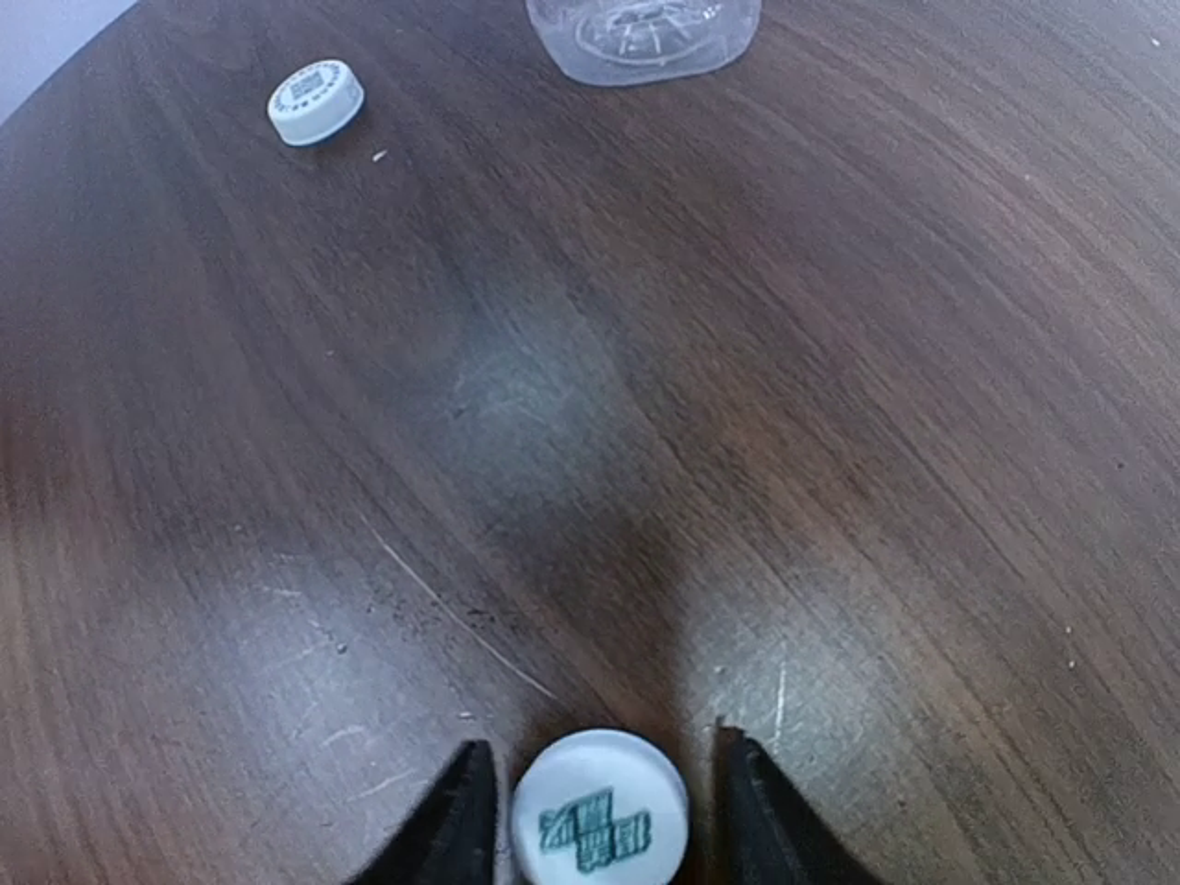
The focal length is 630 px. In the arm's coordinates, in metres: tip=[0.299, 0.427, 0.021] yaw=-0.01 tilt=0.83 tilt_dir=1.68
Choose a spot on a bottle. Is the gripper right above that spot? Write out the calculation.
Bottle: at (603, 41)
Spot straight below the gripper: (608, 773)
Error right in the image ≈ 0.005 m
Error up in the image ≈ 0.171 m
Image right, in the arm's axes = (cos(yaw), sin(yaw)) = (cos(-0.01), sin(-0.01)) = (1.000, -0.010)
Image up, in the arm's axes = (-sin(yaw), cos(yaw)) = (0.010, 1.000)
Move = error right × image right + error up × image up = 0.005 × (1.000, -0.010) + 0.171 × (0.010, 1.000) = (0.007, 0.171) m
New position = tip + move = (0.299, 0.427) + (0.007, 0.171) = (0.306, 0.598) m
Length of the move = √(0.007² + 0.171²) = 0.171 m
Lined up (within 0.02 m)? 0.171 ≥ 0.02, so no
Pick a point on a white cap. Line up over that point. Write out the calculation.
White cap: at (318, 100)
Spot straight below the gripper: (608, 773)
Error right in the image ≈ -0.083 m
Error up in the image ≈ 0.172 m
Image right, in the arm's axes = (cos(yaw), sin(yaw)) = (cos(-0.01), sin(-0.01)) = (1.000, -0.010)
Image up, in the arm's axes = (-sin(yaw), cos(yaw)) = (0.010, 1.000)
Move = error right × image right + error up × image up = -0.083 × (1.000, -0.010) + 0.172 × (0.010, 1.000) = (-0.081, 0.173) m
New position = tip + move = (0.299, 0.427) + (-0.081, 0.173) = (0.218, 0.600) m
Length of the move = √((-0.081)² + 0.173²) = 0.191 m
Already lined up (within 0.02 m)? 0.191 ≥ 0.02, so no
